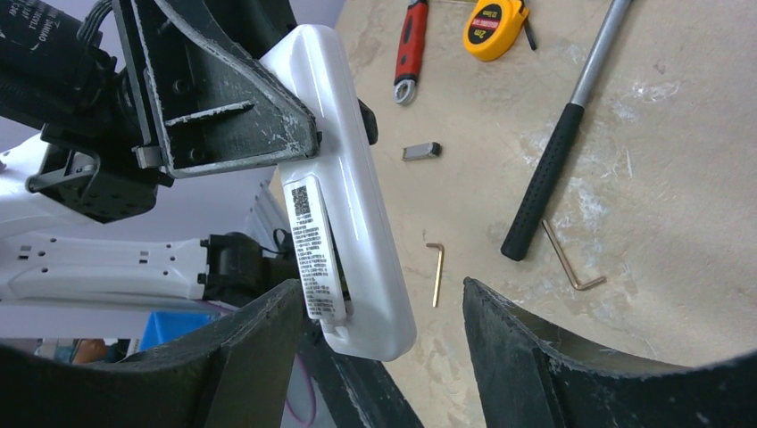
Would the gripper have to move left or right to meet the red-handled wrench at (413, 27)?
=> right
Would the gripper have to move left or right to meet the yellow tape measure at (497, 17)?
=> right
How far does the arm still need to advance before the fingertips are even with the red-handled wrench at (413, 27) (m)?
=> 0.409 m
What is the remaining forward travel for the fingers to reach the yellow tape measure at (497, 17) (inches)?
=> 11.9 in
